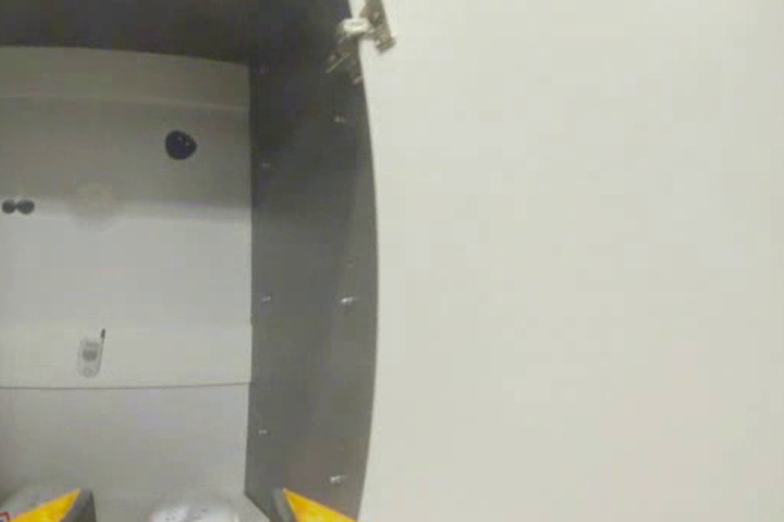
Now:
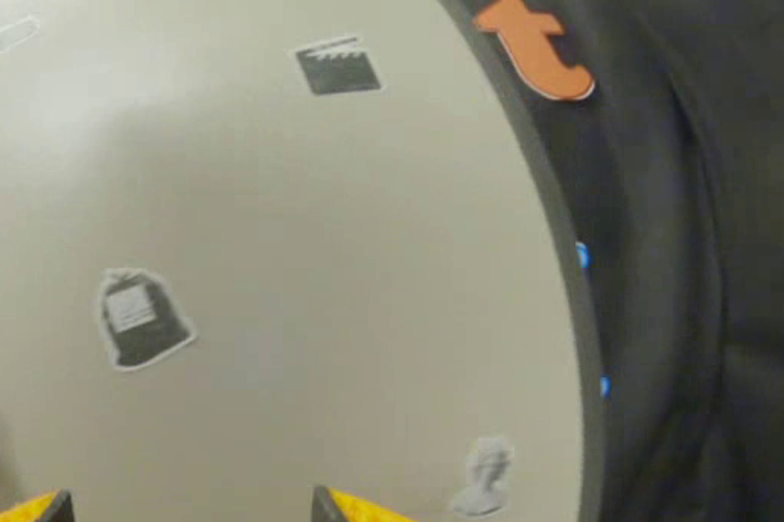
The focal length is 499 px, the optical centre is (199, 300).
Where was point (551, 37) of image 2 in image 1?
hidden
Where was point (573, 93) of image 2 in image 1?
hidden
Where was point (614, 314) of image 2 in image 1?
hidden
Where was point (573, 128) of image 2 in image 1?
hidden
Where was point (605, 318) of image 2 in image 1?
hidden
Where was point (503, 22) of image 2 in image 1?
hidden
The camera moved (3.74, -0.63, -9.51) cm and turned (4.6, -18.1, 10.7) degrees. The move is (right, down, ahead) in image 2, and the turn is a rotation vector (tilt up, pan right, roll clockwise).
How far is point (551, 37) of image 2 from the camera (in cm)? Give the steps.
Same point in image 1: hidden, so can't triangulate
Depth ≈ 64.4 cm
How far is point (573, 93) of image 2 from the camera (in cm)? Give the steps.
Same point in image 1: hidden, so can't triangulate
Depth ≈ 63.9 cm
